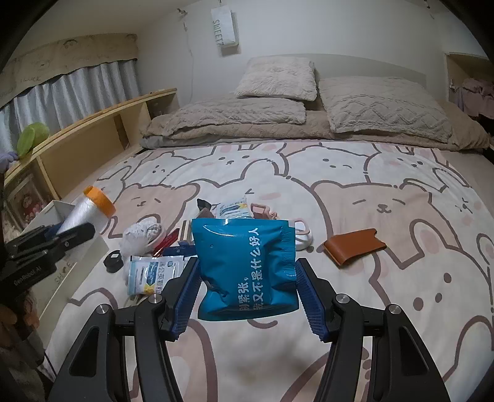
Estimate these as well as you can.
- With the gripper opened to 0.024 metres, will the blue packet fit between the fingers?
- No.
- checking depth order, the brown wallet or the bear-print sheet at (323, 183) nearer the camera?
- It looks like the brown wallet is nearer.
